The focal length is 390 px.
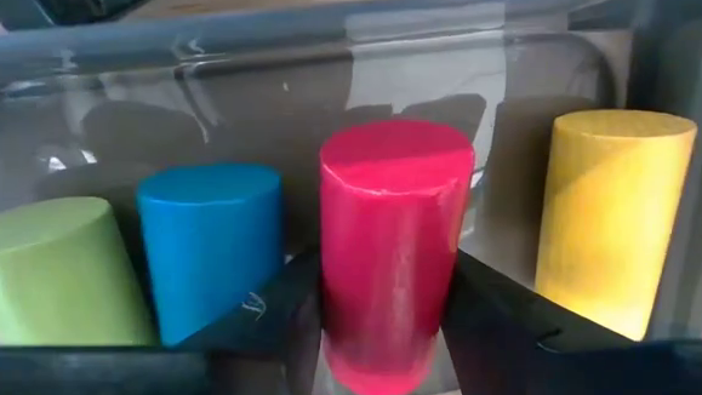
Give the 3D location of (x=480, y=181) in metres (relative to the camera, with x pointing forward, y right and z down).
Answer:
(0.118, 0.039, -0.005)

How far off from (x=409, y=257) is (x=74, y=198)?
0.079 metres

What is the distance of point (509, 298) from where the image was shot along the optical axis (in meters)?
0.074

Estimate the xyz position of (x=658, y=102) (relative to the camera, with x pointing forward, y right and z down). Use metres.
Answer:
(0.111, 0.087, -0.027)

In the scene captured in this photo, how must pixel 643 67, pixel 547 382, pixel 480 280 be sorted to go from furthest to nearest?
pixel 643 67
pixel 480 280
pixel 547 382

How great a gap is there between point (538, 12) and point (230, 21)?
0.076 meters

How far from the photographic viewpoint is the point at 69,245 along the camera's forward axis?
7.8 cm

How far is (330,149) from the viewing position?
0.081 metres

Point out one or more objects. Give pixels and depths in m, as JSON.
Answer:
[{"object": "upright red block", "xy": [391, 255], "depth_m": 0.074}]

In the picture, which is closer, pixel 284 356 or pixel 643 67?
pixel 284 356

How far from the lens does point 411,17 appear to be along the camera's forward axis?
96 mm

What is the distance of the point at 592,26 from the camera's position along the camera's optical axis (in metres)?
0.105

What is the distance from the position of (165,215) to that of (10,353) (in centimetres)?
4.4

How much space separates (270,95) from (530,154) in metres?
0.077

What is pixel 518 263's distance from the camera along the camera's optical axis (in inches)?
5.14

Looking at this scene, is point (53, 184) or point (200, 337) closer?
point (200, 337)

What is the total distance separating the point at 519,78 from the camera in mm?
108

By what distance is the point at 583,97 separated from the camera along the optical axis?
11.3cm
